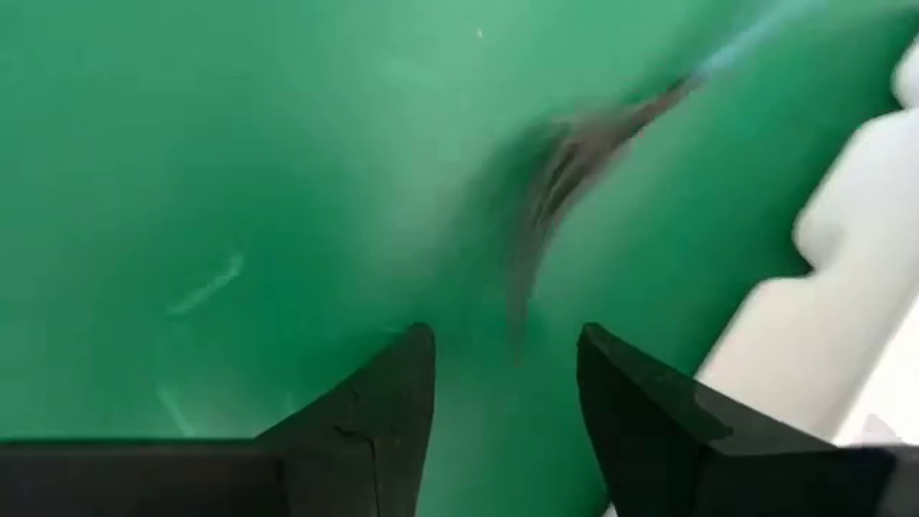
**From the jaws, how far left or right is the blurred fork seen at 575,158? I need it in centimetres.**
1.7 right

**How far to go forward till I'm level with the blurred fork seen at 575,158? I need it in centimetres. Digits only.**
2.1

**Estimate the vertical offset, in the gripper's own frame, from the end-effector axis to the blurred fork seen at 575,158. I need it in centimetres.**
3.9 up

